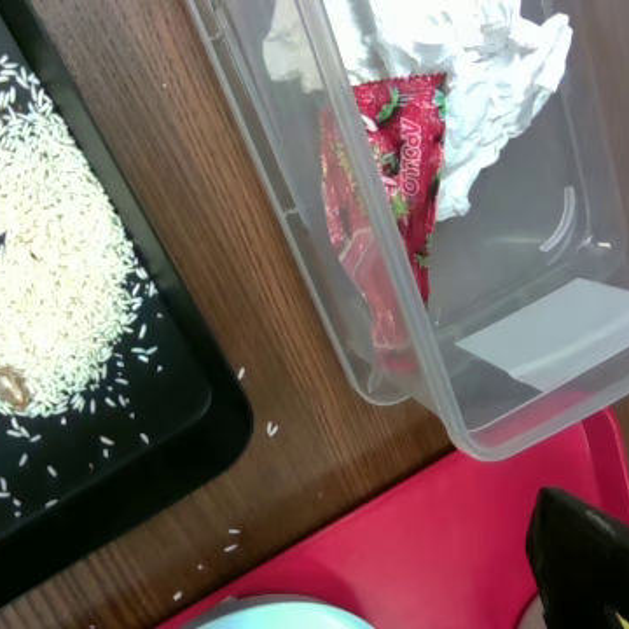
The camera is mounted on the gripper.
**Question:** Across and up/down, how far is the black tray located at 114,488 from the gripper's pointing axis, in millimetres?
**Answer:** Left: 70 mm; down: 124 mm

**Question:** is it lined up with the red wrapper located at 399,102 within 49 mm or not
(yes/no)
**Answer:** No

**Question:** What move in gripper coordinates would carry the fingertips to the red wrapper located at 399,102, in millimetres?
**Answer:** Right: 63 mm; up: 47 mm; forward: 197 mm

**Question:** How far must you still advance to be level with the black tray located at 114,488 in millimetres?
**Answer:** 140 mm

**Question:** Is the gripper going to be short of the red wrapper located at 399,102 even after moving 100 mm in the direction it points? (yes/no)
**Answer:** Yes

